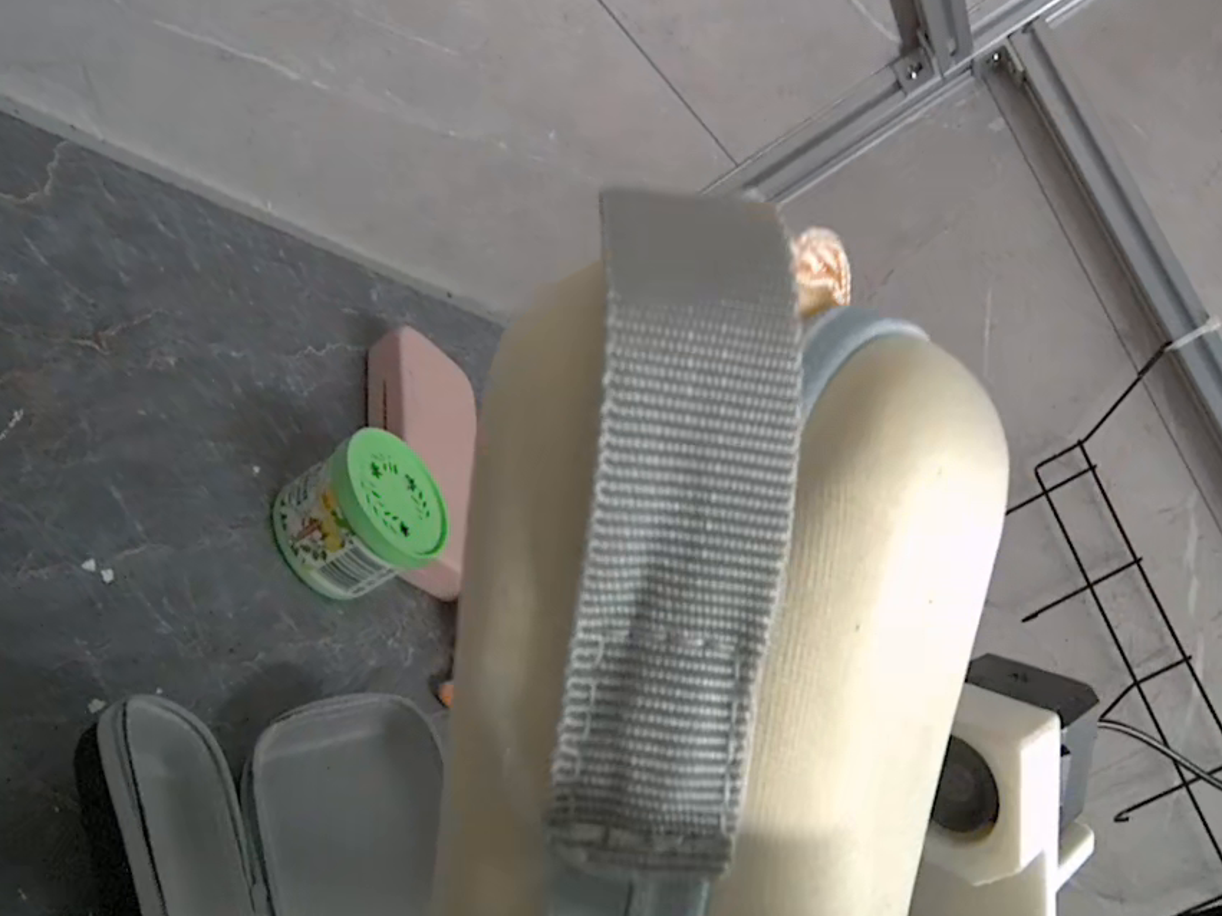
Which direction of camera yaw, right or left, would bring the green-lidded jar closer to the middle of the image? Answer in JSON.
Answer: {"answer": "left"}
Is it true that the green-lidded jar is anywhere but the right half of the image? Answer in JSON.
Answer: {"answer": "yes"}
If the robot kept only the left half of the image, would the part of the pink case at pixel (x=420, y=394) still be visible? Answer in JSON.
Answer: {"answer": "yes"}
